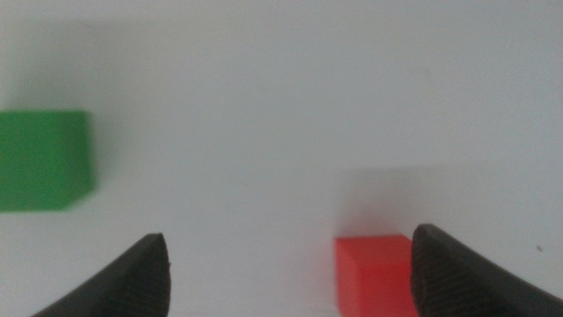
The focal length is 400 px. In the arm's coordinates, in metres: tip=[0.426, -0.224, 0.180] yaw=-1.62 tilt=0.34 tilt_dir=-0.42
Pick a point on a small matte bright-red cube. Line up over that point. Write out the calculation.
Small matte bright-red cube: at (372, 256)
Going straight down, the gripper lands at: (262, 189)
Error right in the image ≈ 0.061 m
Error up in the image ≈ -0.039 m
Image right, in the arm's axes = (cos(yaw), sin(yaw)) = (cos(-1.62), sin(-1.62)) = (-0.049, -0.999)
Image up, in the arm's axes = (-sin(yaw), cos(yaw)) = (0.999, -0.049)
Move = error right × image right + error up × image up = 0.061 × (-0.049, -0.999) + (-0.039) × (0.999, -0.049) = (-0.042, -0.059) m
New position = tip + move = (0.426, -0.224) + (-0.042, -0.059) = (0.384, -0.283) m
Length of the move = √((-0.042)² + (-0.059)²) = 0.072 m
Already lined up (within 0.02 m)? 0.072 ≥ 0.02, so no
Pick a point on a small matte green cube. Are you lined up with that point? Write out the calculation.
Small matte green cube: at (46, 162)
Going straight down, the gripper lands at: (262, 189)
Error right in the image ≈ -0.113 m
Error up in the image ≈ 0.028 m
Image right, in the arm's axes = (cos(yaw), sin(yaw)) = (cos(-1.62), sin(-1.62)) = (-0.049, -0.999)
Image up, in the arm's axes = (-sin(yaw), cos(yaw)) = (0.999, -0.049)
Move = error right × image right + error up × image up = -0.113 × (-0.049, -0.999) + 0.028 × (0.999, -0.049) = (0.034, 0.112) m
New position = tip + move = (0.426, -0.224) + (0.034, 0.112) = (0.460, -0.112) m
Length of the move = √(0.034² + 0.112²) = 0.117 m
Lined up (within 0.02 m)? 0.117 ≥ 0.02, so no
